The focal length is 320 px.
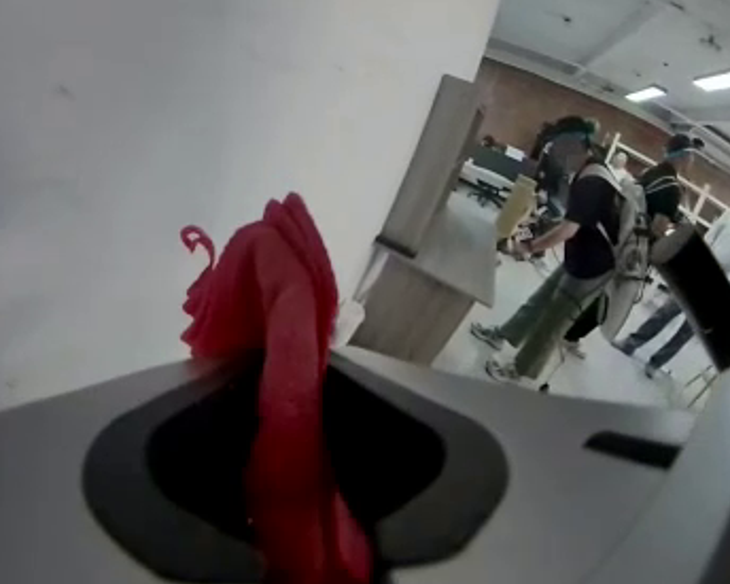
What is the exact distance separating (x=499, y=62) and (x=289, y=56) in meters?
5.719

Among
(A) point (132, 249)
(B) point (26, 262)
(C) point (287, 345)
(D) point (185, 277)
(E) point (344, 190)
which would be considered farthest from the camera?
(E) point (344, 190)

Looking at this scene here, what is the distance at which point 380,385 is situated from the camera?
87 mm

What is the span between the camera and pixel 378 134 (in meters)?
0.585

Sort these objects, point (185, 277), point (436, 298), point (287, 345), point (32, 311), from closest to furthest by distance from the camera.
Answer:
point (287, 345) → point (32, 311) → point (185, 277) → point (436, 298)

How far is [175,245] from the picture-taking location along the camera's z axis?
26.0cm

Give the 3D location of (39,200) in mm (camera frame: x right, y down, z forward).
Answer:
(-190, -41, 122)

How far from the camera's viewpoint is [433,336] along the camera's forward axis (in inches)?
48.81

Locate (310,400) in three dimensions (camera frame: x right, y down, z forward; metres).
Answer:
(-0.015, 0.032, 0.094)

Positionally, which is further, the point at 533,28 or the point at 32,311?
the point at 533,28

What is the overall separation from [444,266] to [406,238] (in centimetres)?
17.5

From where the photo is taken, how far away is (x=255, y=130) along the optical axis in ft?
0.874

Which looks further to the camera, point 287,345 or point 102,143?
point 102,143

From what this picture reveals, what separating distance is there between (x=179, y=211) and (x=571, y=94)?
5.951 metres

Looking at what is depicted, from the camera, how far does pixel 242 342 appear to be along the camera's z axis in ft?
0.342

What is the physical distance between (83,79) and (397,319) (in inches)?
47.22

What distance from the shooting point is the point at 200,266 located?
313mm

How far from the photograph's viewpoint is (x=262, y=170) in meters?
0.316

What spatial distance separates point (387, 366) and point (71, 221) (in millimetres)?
211

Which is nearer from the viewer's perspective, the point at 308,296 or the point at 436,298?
the point at 308,296

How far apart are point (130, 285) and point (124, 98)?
16.6cm

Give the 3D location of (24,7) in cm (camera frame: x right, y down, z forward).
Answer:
(-15.2, -12.1, 5.2)

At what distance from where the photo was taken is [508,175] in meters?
3.242
